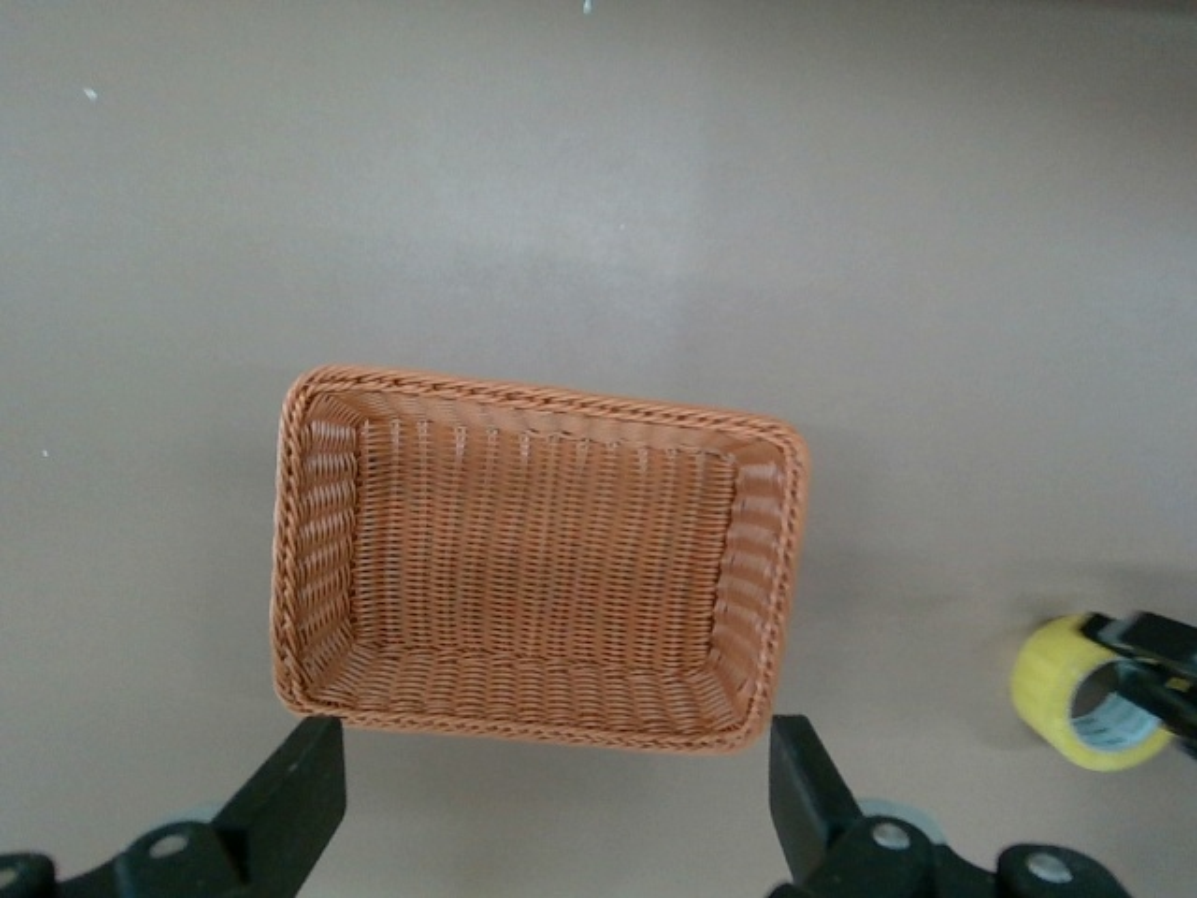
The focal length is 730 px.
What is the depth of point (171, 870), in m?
0.098
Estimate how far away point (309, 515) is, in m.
0.482
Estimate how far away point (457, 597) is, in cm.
54.4
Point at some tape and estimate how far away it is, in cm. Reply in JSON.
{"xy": [1095, 728], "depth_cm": 57.6}
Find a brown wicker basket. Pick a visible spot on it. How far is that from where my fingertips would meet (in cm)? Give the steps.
Where the fingertips would meet: at (558, 731), depth ≈ 16.4 cm
Brown wicker basket: at (517, 562), depth ≈ 54.3 cm
Ahead = object depth - fingertip depth = 54.3 - 16.4 = 37.9 cm
Right of the fingertips ≈ -5.5 cm
Down from the fingertips ≈ 1.6 cm
Distance = √(ahead² + right² + down²) = √(37.9² + (-5.5)² + 1.6²) = 38.3 cm
